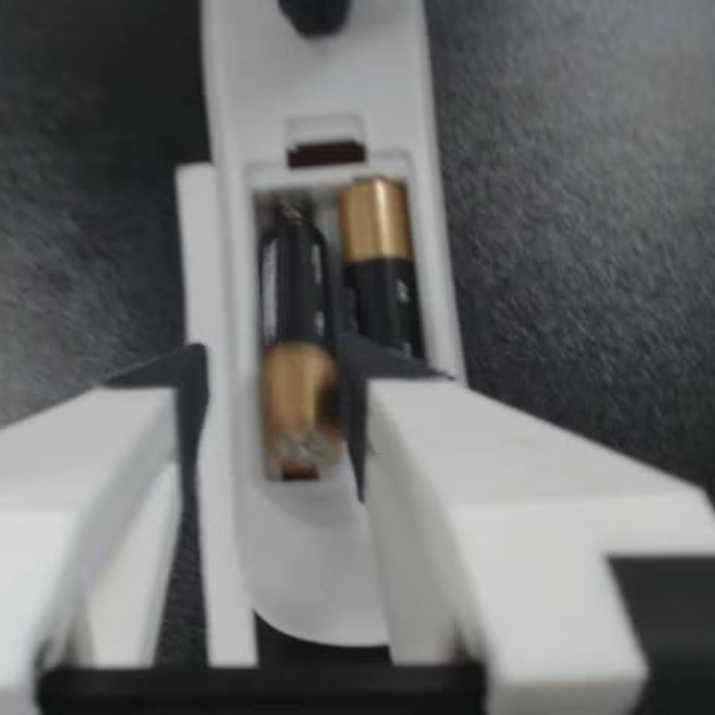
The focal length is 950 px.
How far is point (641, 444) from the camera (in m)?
0.191
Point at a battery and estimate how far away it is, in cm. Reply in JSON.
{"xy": [300, 368], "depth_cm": 16.8}
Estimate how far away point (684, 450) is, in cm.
19.0
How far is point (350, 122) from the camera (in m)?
0.185
